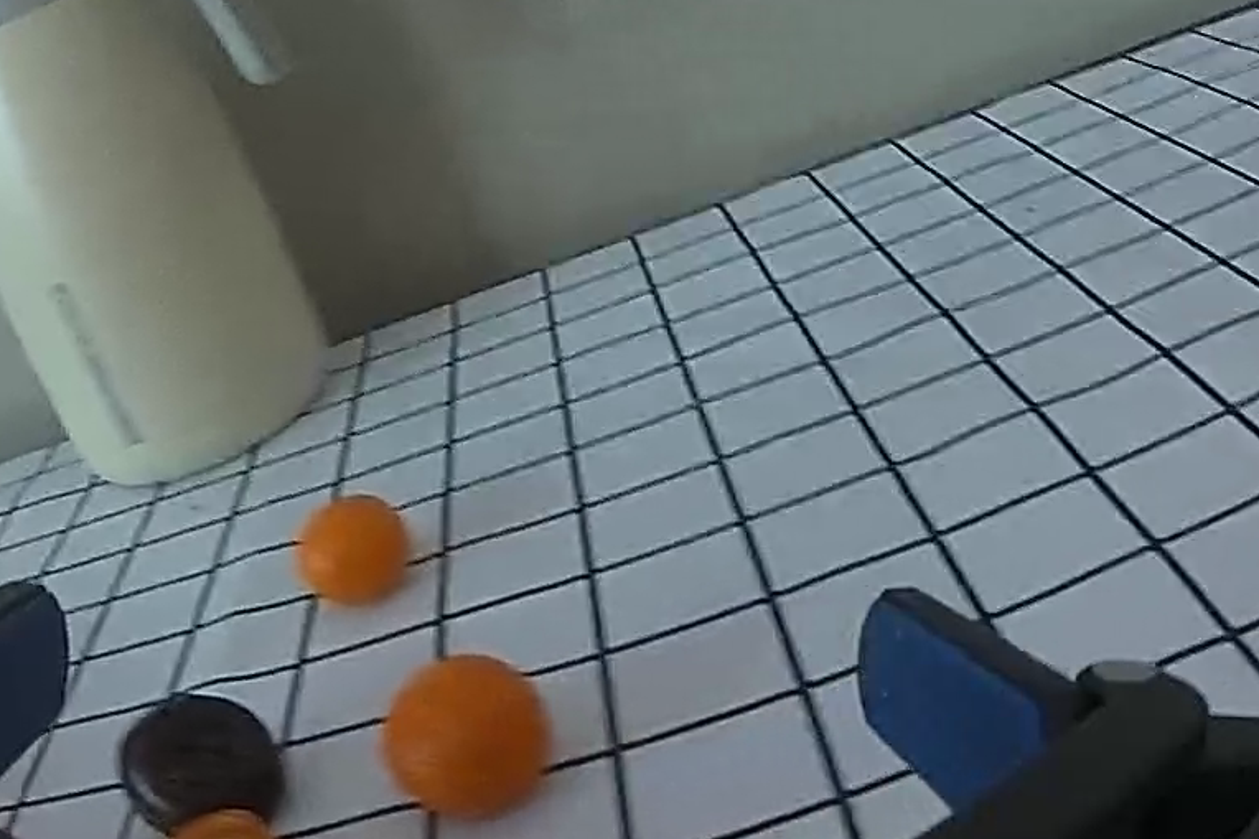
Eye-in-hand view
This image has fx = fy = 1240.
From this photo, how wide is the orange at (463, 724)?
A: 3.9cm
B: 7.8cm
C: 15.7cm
A
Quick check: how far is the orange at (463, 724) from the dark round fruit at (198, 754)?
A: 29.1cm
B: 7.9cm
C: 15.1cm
B
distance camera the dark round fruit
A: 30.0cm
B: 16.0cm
A
